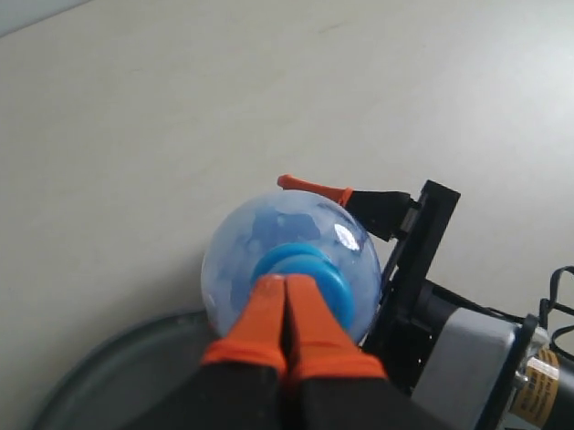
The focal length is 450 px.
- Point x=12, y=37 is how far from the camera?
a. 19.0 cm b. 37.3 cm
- b
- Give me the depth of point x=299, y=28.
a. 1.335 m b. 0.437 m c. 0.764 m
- b
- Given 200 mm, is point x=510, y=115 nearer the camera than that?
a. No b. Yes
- a
